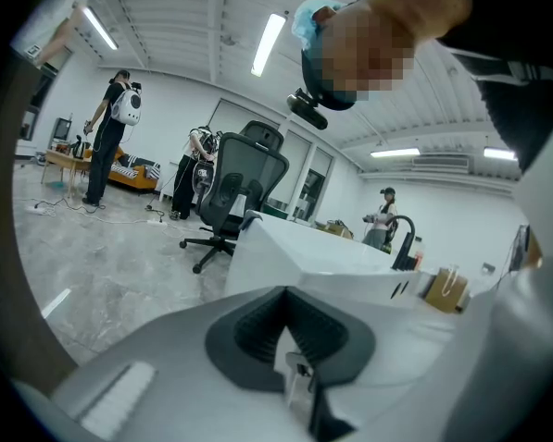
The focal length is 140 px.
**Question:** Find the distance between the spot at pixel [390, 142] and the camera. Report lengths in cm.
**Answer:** 213.5 centimeters, roughly.

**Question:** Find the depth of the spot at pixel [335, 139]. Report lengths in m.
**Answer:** Depth: 3.201 meters.

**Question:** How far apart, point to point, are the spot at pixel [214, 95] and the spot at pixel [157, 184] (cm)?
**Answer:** Around 227.9 centimeters.

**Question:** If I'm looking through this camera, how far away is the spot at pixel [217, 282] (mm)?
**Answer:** Depth: 893 millimeters.

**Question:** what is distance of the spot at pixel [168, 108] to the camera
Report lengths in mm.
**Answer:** I'd say 1987 millimeters.

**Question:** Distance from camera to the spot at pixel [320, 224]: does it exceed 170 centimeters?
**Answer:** Yes.

